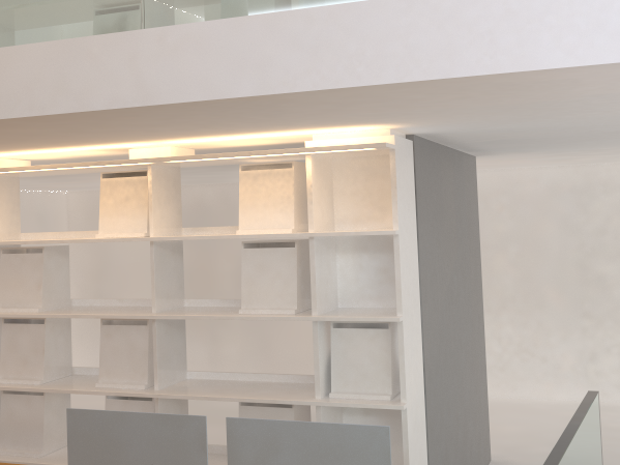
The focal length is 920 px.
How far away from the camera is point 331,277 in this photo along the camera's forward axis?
12.8 ft

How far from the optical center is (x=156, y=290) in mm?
3964

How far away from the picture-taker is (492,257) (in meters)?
7.59

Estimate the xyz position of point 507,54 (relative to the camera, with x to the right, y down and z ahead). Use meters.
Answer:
(0.48, -0.43, 2.27)

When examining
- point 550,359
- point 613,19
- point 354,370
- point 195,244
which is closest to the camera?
point 613,19

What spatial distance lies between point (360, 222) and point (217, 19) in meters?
1.52

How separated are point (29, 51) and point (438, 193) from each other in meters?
2.29

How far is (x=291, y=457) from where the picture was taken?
252 cm

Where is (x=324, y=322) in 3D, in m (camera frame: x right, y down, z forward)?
(0.06, 0.36, 3.79)

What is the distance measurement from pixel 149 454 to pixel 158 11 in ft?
4.24

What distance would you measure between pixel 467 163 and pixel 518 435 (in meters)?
2.05

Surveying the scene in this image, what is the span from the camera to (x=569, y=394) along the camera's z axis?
7.45m

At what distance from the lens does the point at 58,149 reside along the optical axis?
3.92m

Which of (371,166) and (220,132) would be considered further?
(371,166)

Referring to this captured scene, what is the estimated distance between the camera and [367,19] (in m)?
2.37

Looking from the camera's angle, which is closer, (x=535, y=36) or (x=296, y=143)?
(x=535, y=36)

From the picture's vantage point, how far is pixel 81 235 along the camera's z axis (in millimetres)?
4393

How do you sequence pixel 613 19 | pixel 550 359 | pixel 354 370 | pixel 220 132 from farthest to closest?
pixel 550 359 > pixel 354 370 > pixel 220 132 > pixel 613 19

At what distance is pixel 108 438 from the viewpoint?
269 centimetres

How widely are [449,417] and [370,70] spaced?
2496 mm

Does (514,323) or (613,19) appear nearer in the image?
(613,19)

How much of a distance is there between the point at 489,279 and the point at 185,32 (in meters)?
5.46

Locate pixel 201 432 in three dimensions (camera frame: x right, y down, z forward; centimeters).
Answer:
(-31, 56, 260)
